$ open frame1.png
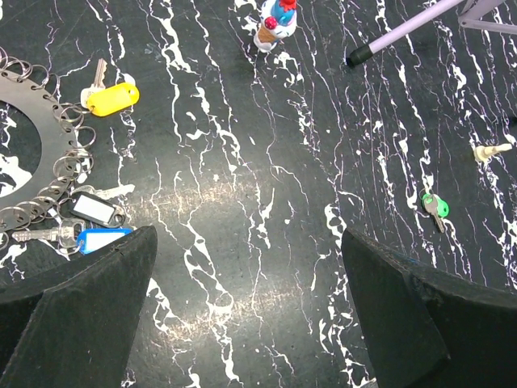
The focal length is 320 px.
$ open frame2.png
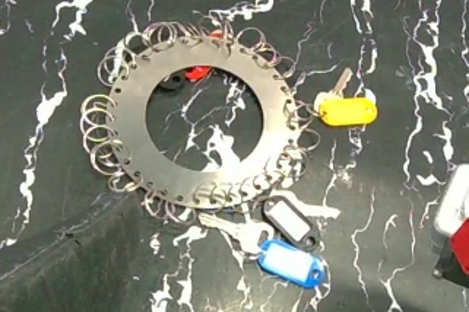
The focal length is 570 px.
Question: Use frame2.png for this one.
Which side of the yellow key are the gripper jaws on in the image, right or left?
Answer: left

